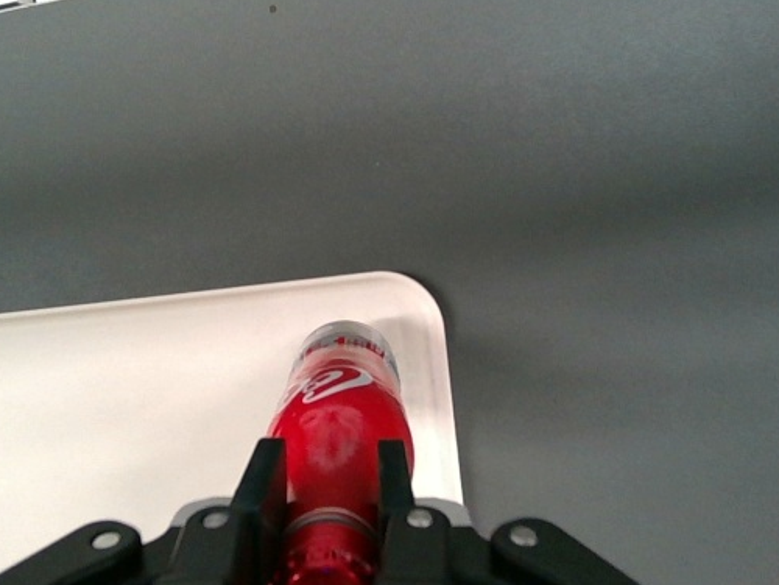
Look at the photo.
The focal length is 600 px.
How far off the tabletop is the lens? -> Roughly 34.5 cm
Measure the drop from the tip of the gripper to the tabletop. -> Roughly 19.1 cm
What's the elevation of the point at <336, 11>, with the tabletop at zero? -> Roughly 0.0 cm
